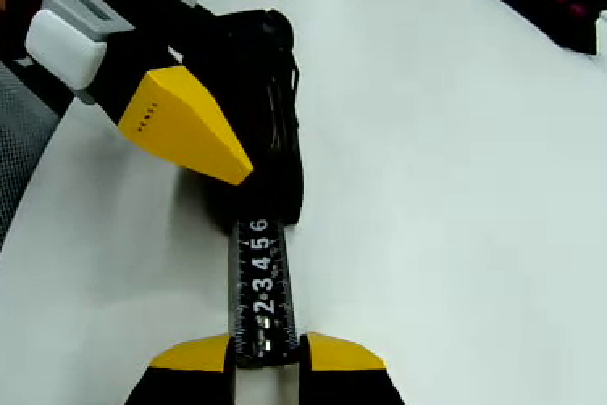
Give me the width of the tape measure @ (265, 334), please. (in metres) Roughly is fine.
0.02 m
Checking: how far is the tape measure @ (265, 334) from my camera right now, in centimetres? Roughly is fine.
11 cm
